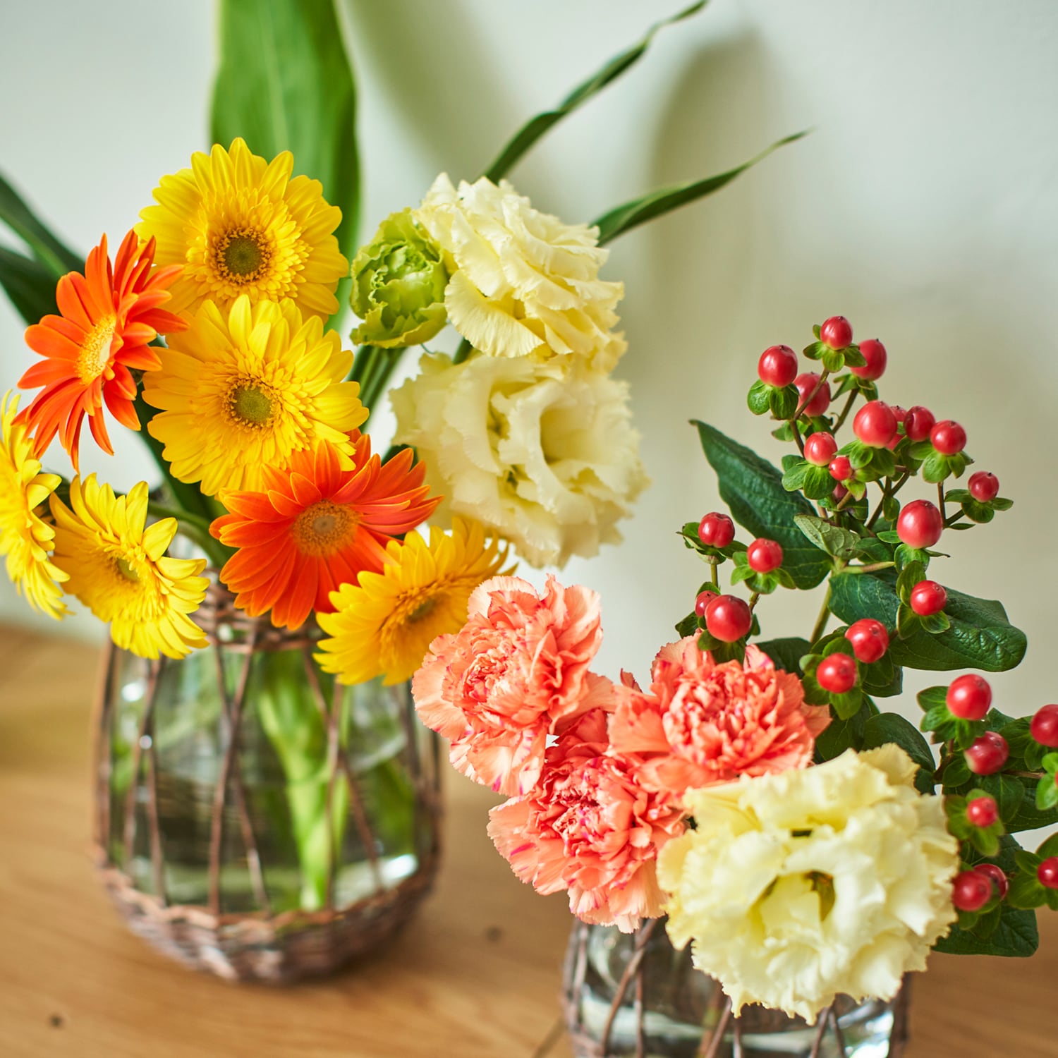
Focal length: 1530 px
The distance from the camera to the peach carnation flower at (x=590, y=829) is 17 inches.
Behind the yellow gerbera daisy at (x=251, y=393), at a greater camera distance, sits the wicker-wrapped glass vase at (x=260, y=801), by 5 inches.
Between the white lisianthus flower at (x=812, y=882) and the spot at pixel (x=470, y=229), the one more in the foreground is the white lisianthus flower at (x=812, y=882).
